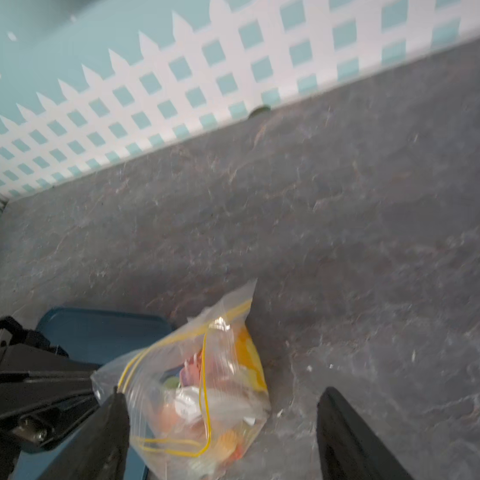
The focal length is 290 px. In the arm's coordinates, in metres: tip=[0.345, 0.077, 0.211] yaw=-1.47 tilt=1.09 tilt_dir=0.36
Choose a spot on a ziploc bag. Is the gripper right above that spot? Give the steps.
Ziploc bag: at (193, 383)
Spot straight below the gripper: (324, 438)
Offset right in the image ≈ -0.051 m
Offset up in the image ≈ 0.023 m
Image right, in the arm's axes = (cos(yaw), sin(yaw)) = (cos(-1.47), sin(-1.47)) = (0.101, -0.995)
Image up, in the arm's axes = (-sin(yaw), cos(yaw)) = (0.995, 0.101)
Move = offset right * image right + offset up * image up = -0.051 * (0.101, -0.995) + 0.023 * (0.995, 0.101) = (0.018, 0.053) m
Goal = tip + move = (0.345, 0.077) + (0.018, 0.053) = (0.363, 0.130) m
Length of the move = sqrt(0.018^2 + 0.053^2) = 0.056 m
Lined up (within 0.02 m)? 0.056 >= 0.02, so no
